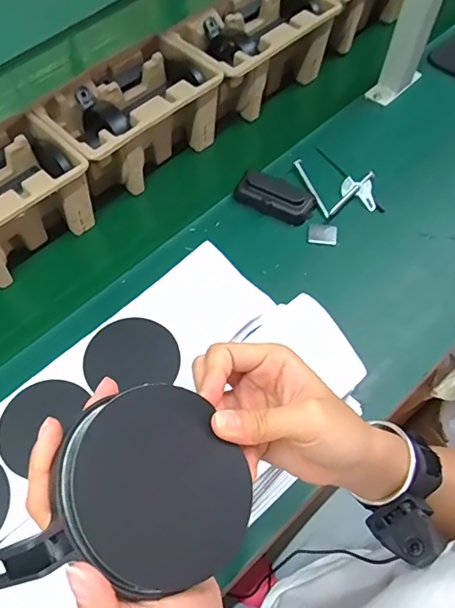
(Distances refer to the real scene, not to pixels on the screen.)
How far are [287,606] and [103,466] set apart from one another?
1.082 feet

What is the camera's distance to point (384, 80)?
0.792 m

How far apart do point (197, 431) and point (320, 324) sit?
0.277 metres

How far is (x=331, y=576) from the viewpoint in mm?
455

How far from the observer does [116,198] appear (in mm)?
701

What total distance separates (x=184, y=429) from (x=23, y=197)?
0.420 m

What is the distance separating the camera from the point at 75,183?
0.586 metres

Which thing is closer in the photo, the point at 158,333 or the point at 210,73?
the point at 158,333

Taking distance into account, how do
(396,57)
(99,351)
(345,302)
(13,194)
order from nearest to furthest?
(99,351), (13,194), (345,302), (396,57)

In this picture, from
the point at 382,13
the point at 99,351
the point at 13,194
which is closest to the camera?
the point at 99,351

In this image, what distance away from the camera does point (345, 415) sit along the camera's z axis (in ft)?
0.905

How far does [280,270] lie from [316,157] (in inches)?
8.21

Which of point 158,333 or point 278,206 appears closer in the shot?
point 158,333

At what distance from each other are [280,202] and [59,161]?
0.291 m

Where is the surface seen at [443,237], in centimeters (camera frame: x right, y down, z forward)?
(28.0, -8.4, 65.1)

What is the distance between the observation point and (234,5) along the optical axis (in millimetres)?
776

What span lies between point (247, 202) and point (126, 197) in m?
0.187

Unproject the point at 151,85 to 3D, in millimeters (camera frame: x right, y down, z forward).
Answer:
(-112, -310, 699)

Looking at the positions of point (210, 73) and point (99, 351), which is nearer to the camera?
point (99, 351)

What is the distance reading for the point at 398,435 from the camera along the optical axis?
1.103 ft

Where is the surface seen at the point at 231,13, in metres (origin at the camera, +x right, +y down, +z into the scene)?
(0.001, -0.430, 0.751)

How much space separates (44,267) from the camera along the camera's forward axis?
663 millimetres

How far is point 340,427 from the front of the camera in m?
0.261
